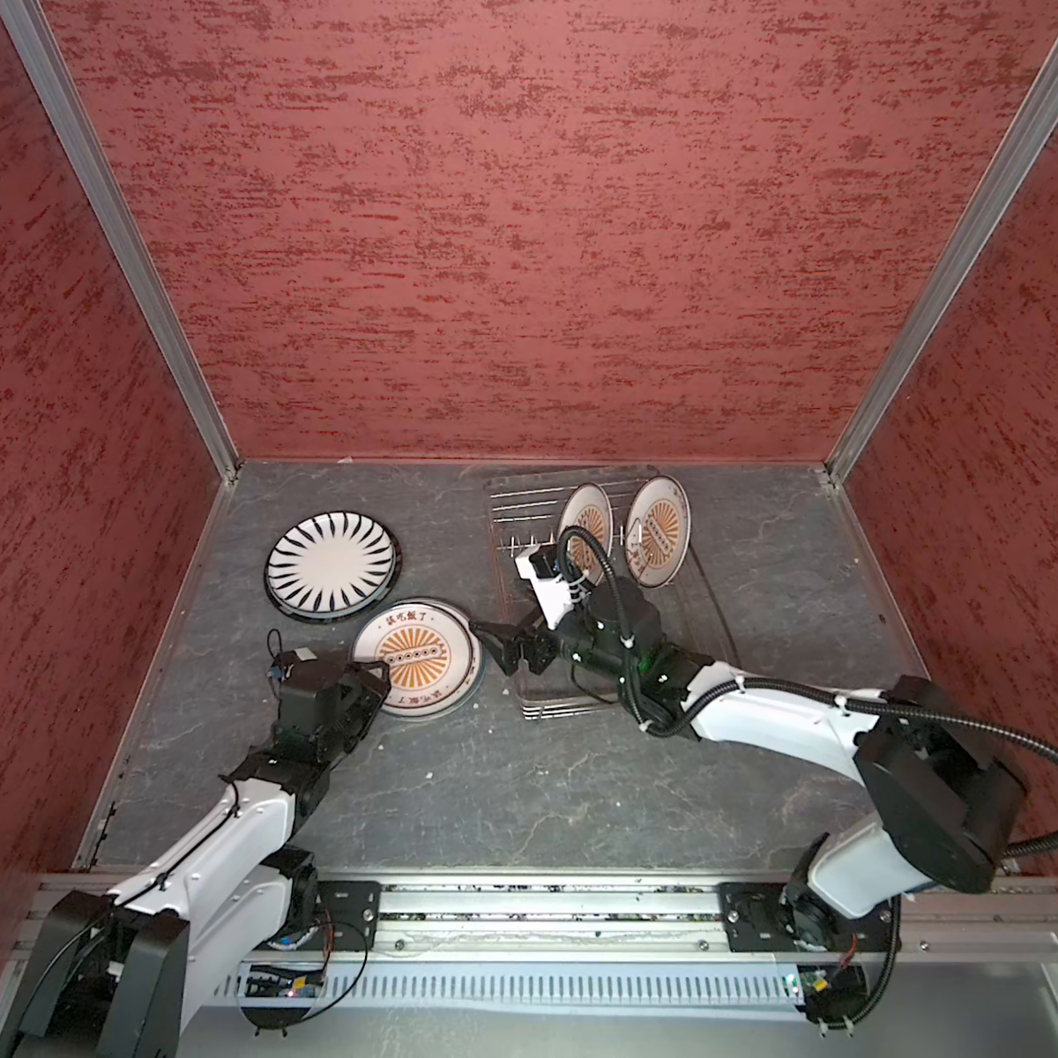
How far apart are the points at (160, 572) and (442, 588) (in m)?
0.461
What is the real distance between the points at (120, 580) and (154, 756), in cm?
26.0
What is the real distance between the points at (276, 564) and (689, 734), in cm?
71.5
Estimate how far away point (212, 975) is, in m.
0.526
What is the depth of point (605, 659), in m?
0.698
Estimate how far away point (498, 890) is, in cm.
78.2
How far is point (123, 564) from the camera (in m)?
0.947
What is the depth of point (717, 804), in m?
0.845
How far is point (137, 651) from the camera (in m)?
0.983
